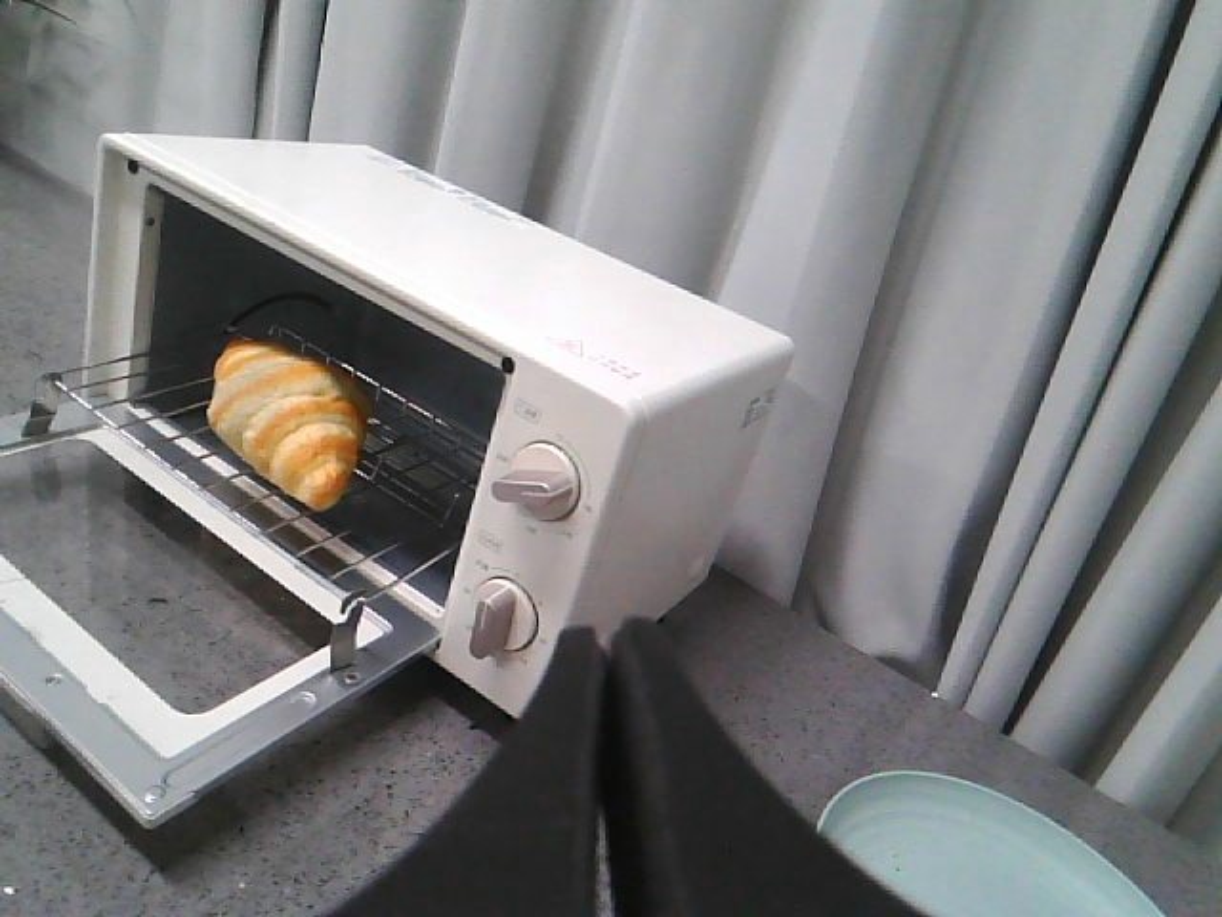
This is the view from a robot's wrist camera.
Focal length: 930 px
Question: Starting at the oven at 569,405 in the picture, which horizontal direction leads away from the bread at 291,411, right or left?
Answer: right

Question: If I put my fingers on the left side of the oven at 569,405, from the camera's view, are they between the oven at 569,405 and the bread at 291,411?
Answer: yes

